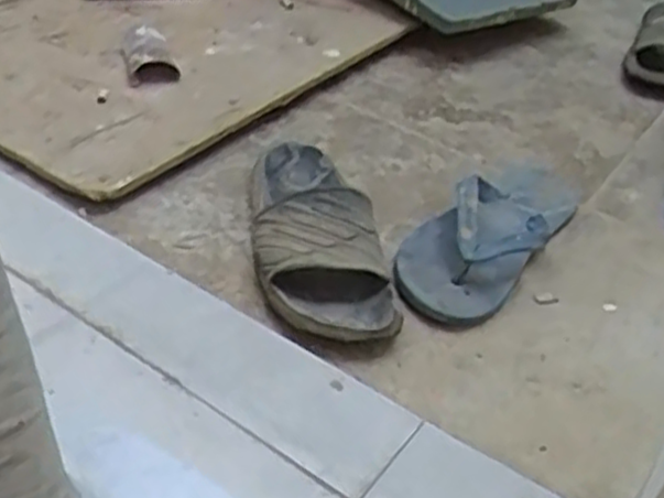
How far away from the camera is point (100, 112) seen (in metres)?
0.876

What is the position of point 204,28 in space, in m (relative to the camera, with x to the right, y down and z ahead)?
(-0.159, -0.276, 1.035)

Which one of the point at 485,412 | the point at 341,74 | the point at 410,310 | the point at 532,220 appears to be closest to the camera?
the point at 485,412

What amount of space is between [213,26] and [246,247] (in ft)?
1.352

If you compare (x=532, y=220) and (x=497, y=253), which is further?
(x=532, y=220)

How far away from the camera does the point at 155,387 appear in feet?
1.837

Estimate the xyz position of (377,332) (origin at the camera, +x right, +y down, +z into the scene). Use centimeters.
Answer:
(3.6, 6.6, 66.4)

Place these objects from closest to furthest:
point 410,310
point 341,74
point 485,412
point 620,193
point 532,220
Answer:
1. point 485,412
2. point 410,310
3. point 532,220
4. point 620,193
5. point 341,74

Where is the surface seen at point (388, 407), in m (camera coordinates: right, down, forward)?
(0.038, 0.108, 0.567)

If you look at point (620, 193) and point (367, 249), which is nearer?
point (367, 249)

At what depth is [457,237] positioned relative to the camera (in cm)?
75.0

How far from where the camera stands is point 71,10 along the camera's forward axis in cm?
106.1

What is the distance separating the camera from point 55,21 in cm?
103.2

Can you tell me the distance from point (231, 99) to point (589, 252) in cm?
40.7

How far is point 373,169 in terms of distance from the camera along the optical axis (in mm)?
890

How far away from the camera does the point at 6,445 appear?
0.376 meters

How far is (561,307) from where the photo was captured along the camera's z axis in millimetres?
737

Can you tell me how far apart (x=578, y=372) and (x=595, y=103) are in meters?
0.462

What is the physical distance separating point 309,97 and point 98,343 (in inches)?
18.31

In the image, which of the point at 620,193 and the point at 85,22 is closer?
the point at 620,193

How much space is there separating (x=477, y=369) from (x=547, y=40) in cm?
66.6

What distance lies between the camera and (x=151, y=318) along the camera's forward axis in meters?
0.610

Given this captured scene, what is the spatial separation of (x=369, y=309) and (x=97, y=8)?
617mm
